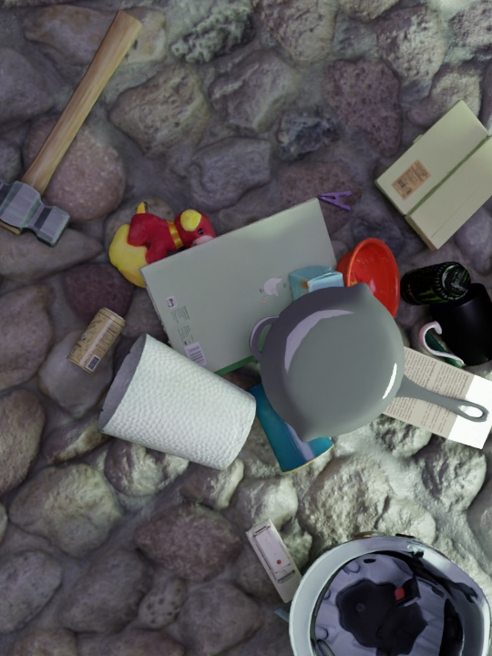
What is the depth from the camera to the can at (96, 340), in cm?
106.2
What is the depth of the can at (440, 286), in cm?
114.5
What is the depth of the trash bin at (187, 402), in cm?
104.9
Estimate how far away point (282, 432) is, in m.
1.075
